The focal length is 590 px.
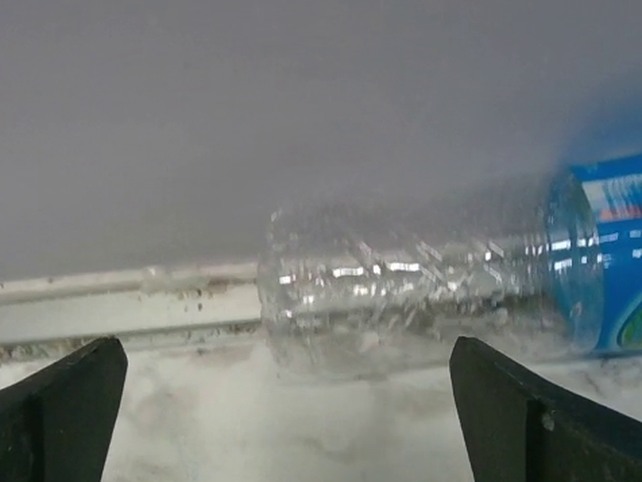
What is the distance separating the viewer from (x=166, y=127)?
181 mm

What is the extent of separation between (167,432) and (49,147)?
116 millimetres

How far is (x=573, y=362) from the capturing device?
0.696 ft

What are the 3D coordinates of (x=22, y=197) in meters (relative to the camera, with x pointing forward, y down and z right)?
(0.212, -0.016, -0.109)

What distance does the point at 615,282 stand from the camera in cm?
16.9

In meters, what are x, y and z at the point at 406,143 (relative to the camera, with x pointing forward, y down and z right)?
(0.194, -0.032, 0.028)

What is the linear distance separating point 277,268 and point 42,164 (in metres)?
0.09

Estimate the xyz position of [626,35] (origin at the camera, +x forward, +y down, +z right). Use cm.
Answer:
(15.8, -5.4, 8.1)

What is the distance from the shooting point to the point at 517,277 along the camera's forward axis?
0.23 metres

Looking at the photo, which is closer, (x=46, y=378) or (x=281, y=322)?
(x=46, y=378)

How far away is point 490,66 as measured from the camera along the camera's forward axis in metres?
0.17

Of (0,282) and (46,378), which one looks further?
(0,282)

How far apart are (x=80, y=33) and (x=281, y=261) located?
0.11 meters

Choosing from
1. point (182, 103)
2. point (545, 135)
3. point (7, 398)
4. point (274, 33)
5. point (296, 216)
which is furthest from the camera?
point (296, 216)

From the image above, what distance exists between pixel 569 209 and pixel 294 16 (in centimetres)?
10.7

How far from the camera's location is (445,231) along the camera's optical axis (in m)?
0.24

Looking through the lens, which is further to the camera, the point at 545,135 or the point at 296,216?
the point at 296,216

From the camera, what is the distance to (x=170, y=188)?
21.0 centimetres

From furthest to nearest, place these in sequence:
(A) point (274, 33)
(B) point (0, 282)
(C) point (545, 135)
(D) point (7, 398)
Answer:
(B) point (0, 282) > (C) point (545, 135) > (A) point (274, 33) > (D) point (7, 398)

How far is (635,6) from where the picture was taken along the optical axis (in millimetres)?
149

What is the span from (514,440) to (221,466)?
0.14m

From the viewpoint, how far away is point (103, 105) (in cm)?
17.0

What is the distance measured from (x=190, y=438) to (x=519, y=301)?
0.457ft
